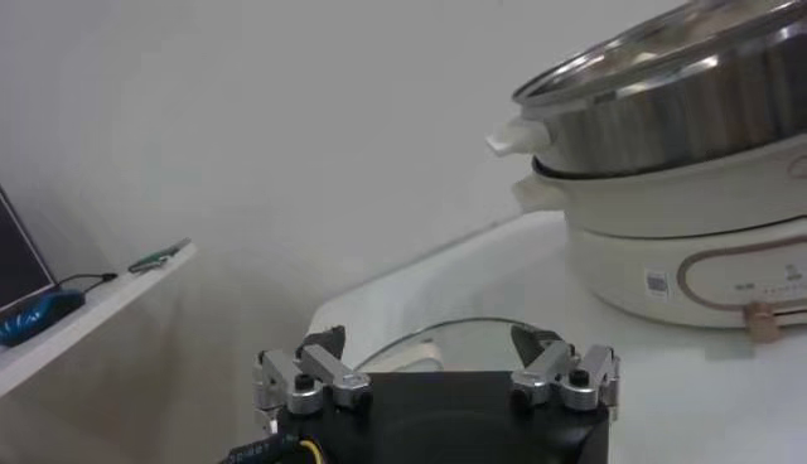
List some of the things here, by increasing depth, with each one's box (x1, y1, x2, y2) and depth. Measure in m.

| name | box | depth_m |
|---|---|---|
| stainless steel steamer pot | [488, 0, 807, 179] | 0.243 |
| white electric cooker | [488, 0, 807, 340] | 0.268 |
| black monitor | [0, 189, 54, 311] | 0.646 |

